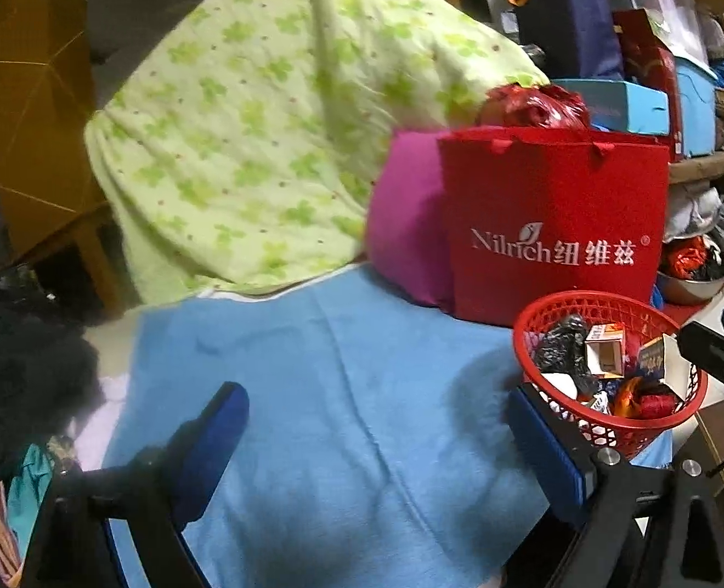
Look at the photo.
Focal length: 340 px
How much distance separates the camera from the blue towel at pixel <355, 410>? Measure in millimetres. The depth is 486 millimetres.
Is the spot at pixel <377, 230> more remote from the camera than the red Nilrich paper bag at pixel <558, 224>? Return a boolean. True
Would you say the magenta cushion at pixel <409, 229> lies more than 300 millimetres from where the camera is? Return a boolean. True
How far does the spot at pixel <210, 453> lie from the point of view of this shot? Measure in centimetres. 8.4 centimetres from the camera.
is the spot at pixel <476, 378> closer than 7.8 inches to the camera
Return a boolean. False
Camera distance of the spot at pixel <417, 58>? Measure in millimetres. About 677 millimetres.
